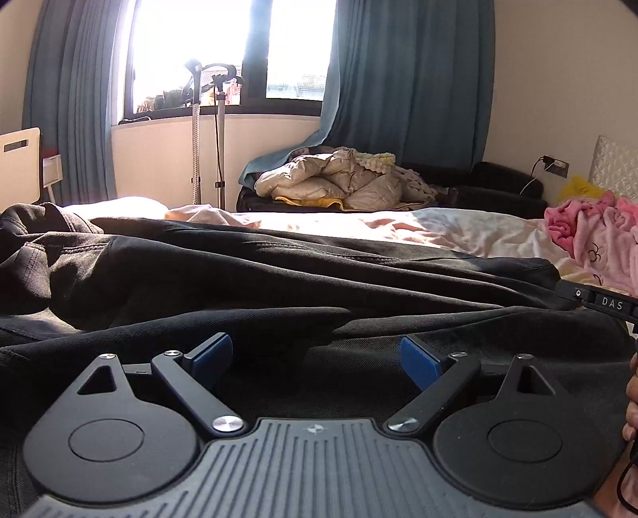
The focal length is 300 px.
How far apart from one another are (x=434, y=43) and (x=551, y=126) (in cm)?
89.1

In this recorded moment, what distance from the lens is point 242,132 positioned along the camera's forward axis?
5.071ft

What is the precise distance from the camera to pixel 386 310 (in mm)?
285

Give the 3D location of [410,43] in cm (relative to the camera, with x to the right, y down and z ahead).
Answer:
(57.2, -134.0, 136.1)

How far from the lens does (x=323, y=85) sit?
1.61 meters

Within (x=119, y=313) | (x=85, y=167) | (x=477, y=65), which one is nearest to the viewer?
(x=119, y=313)

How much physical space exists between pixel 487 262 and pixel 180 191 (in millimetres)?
1618

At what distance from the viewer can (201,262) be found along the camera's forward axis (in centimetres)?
26.5

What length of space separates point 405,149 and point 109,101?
181.7 centimetres

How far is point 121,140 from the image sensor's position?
1.37 metres

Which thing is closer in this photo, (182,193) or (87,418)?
(87,418)

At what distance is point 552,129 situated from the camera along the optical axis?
45.96 inches

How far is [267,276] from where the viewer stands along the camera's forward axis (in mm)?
275

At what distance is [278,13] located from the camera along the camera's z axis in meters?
1.34

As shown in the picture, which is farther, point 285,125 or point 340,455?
point 285,125

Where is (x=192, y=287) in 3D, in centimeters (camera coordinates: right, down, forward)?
(-11.6, 2.0, 26.4)

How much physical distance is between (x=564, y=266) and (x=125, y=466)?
76.3 centimetres

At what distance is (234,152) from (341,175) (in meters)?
0.71

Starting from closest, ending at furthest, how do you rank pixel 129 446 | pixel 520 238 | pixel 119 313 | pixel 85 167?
1. pixel 129 446
2. pixel 119 313
3. pixel 520 238
4. pixel 85 167

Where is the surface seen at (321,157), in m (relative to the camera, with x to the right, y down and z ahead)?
(0.026, -0.465, 1.227)

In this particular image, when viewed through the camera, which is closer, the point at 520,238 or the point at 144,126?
the point at 520,238

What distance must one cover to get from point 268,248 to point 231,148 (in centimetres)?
145.2

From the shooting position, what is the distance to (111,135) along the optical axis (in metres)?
1.34
